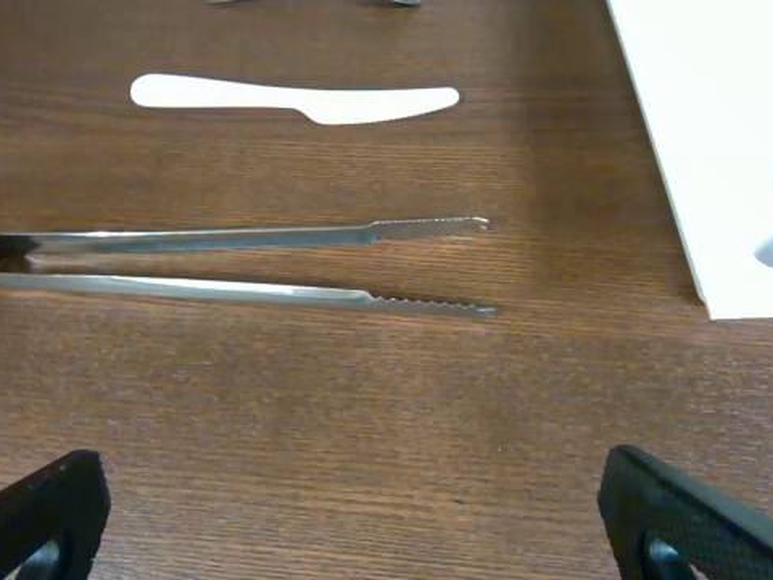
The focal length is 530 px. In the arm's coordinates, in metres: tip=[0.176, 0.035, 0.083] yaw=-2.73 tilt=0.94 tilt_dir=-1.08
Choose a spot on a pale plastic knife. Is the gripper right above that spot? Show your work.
Pale plastic knife: at (168, 91)
Going straight down, the gripper lands at: (381, 516)
Gap right in the image ≈ -0.115 m
Gap up in the image ≈ 0.214 m
Image right, in the arm's axes = (cos(yaw), sin(yaw)) = (cos(-2.73), sin(-2.73)) = (-0.916, -0.400)
Image up, in the arm's axes = (-sin(yaw), cos(yaw)) = (0.400, -0.916)
Move = gap right · image right + gap up · image up = -0.115 · (-0.916, -0.400) + 0.214 · (0.400, -0.916) = (0.191, -0.150) m
Target = tip + move = (0.176, 0.035) + (0.191, -0.150) = (0.367, -0.115) m
Length of the move = √(0.191² + (-0.150)²) = 0.243 m
Lined up (within 0.02 m)? 0.243 ≥ 0.02, so no
